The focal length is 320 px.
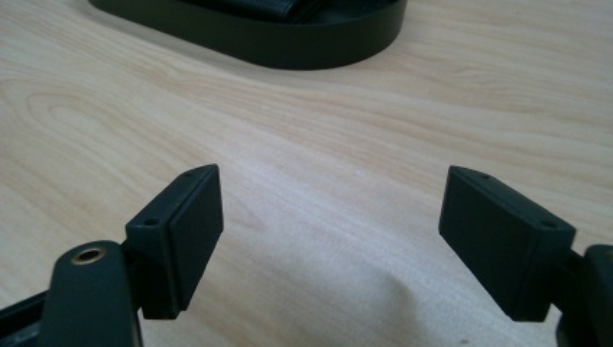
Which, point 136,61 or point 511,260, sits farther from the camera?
point 136,61

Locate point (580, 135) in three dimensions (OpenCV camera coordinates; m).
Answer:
(0.146, -0.020, 0.166)

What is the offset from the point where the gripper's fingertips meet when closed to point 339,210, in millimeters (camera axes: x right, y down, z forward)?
(6, 10, 27)

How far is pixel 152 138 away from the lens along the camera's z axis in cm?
16.7

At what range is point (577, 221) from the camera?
0.444 ft

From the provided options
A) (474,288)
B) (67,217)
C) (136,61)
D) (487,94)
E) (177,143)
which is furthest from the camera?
(136,61)

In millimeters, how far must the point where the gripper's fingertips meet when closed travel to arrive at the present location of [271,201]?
39

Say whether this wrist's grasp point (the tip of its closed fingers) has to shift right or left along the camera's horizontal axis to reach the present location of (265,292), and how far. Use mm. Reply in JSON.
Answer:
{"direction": "left", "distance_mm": 24}

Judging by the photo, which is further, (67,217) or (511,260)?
(67,217)

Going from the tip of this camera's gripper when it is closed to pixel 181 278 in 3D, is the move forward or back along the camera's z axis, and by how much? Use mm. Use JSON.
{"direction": "back", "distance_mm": 43}

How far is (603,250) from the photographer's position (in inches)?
2.43

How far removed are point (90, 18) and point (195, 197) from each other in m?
0.256

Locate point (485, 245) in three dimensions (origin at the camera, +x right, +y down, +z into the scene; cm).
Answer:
(4.6, 1.8, 7.9)

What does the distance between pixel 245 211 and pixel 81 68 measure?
16.3cm

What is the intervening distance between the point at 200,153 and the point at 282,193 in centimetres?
4.9

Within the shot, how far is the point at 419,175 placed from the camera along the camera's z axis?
0.151m

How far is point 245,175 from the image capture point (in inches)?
5.96

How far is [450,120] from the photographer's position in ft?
0.569

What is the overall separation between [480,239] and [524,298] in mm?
16

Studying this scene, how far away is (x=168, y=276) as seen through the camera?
0.220 ft

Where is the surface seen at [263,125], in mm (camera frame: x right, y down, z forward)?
(-23, -26, 172)

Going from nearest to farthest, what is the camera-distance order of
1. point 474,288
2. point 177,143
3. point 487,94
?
point 474,288 → point 177,143 → point 487,94

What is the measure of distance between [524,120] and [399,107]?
0.224 feet

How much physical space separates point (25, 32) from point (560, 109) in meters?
0.367

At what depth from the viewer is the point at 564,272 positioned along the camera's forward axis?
0.064m

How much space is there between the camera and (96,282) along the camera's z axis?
5.5 centimetres

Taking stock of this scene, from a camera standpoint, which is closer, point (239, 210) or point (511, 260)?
point (511, 260)
